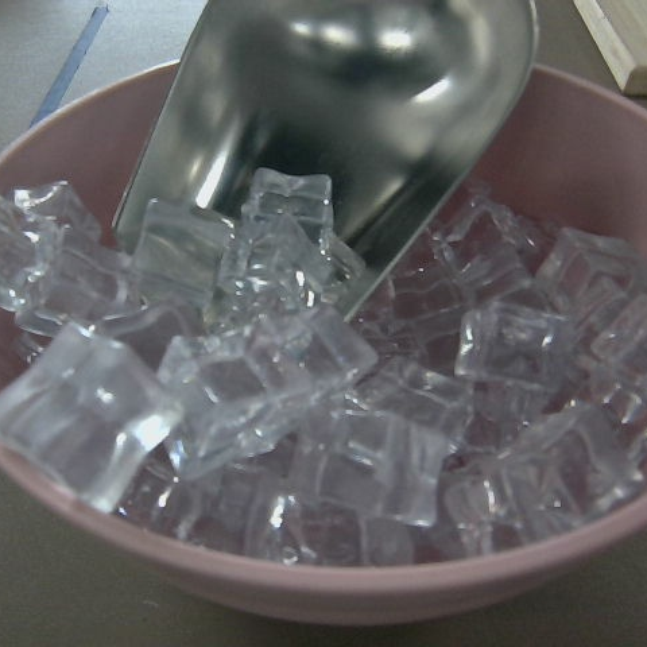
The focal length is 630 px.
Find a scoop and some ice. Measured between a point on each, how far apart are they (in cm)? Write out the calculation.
Scoop: at (383, 95), depth ≈ 19.7 cm
Ice: at (89, 410), depth ≈ 10.6 cm
Offset in the image plane ≈ 10.8 cm
Depth offset = 19.7 − 10.6 = 9.1 cm
Distance = √(offset in the image plane² + depth offset²) = √(10.8² + 9.1²) = 14.1 cm
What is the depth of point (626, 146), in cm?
18.8
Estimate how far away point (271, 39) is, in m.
0.201
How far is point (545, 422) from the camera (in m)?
0.157
